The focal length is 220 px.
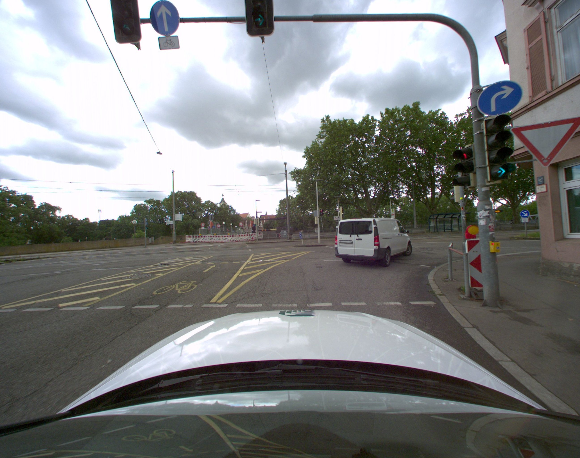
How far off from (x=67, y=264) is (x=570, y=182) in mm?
22391

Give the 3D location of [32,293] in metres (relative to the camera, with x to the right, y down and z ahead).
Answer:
(-7.16, 1.77, 5.94)

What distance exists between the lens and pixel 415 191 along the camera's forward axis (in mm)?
41965

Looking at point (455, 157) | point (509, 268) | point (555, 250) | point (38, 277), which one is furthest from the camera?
point (38, 277)

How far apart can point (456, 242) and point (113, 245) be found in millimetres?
40799

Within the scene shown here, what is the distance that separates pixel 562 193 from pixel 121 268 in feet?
51.5

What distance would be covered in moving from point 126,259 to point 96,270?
17.5 ft

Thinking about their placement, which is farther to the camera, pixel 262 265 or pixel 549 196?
pixel 262 265

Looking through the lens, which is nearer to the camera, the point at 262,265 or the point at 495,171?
the point at 495,171

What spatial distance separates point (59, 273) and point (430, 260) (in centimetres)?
1620

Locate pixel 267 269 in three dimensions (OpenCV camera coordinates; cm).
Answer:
(-100, 154, 820)

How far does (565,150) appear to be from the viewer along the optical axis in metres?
4.91

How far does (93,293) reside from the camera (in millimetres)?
5492

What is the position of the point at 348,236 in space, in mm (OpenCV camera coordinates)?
(2036, 330, 8201)

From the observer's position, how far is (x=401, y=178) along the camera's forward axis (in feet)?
123

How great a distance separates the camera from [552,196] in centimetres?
534

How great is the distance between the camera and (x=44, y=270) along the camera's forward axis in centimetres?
1080

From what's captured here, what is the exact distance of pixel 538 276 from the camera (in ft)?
18.1

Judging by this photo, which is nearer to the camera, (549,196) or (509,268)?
(549,196)

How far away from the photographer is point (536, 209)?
5.55m

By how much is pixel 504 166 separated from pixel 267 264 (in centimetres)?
783

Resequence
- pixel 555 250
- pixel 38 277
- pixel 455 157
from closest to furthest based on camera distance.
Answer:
pixel 455 157 → pixel 555 250 → pixel 38 277

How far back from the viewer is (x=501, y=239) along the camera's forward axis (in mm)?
16212
